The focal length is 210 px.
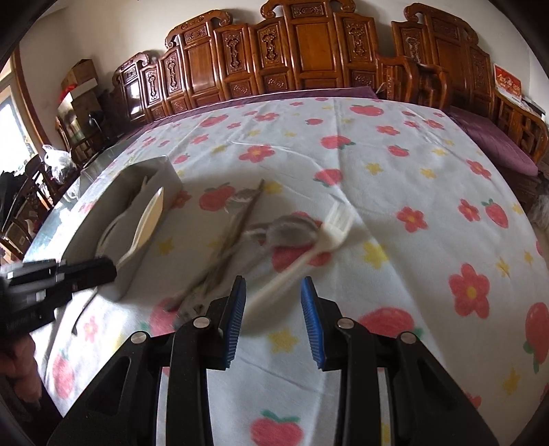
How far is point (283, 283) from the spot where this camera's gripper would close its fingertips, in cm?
4.3

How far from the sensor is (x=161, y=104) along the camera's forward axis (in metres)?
1.201

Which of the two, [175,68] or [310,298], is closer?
[310,298]

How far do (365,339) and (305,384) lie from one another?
0.081 m

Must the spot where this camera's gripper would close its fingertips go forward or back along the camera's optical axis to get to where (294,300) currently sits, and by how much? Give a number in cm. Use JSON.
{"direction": "forward", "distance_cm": 3.0}

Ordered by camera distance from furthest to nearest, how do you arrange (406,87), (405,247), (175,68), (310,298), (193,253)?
(175,68) > (406,87) > (193,253) > (405,247) > (310,298)

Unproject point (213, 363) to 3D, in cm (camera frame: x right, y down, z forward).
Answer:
(-2.2, 4.8, 6.4)

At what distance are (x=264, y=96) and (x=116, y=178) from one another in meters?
0.970

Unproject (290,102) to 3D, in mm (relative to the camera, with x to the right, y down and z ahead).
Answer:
(46, -337, 479)

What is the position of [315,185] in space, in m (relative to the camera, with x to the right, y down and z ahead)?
(0.050, -0.054, 0.242)

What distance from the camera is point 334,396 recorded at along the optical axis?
0.106 meters

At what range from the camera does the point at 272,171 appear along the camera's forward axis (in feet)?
0.907

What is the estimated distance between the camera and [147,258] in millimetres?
218

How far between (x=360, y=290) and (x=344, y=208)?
0.302 feet

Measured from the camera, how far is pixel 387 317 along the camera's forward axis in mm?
134

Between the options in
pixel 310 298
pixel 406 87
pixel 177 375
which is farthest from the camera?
pixel 406 87

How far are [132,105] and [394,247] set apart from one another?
1999mm

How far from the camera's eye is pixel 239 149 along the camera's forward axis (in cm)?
34.0

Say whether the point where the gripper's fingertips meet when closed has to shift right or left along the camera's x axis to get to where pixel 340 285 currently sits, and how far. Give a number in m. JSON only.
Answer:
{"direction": "right", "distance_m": 0.053}

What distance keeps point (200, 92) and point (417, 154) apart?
1354 mm

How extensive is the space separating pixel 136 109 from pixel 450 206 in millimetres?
1987

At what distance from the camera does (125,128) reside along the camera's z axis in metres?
1.389

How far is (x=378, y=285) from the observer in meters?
0.151

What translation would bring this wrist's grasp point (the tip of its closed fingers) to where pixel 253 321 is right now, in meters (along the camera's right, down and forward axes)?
(-0.016, 0.034, 0.025)

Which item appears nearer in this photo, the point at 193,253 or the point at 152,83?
the point at 193,253

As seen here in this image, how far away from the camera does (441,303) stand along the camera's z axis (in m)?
0.126

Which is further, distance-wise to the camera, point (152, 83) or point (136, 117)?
point (136, 117)
